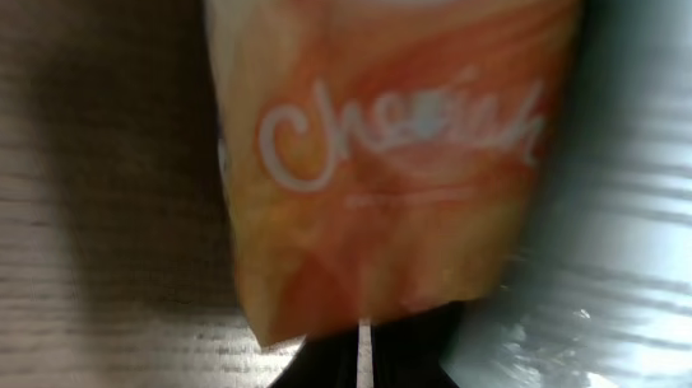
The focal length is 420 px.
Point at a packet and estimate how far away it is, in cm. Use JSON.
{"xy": [391, 36], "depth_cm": 5.1}
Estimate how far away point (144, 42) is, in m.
0.071
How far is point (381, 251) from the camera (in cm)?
6.1
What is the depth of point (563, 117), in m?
0.062
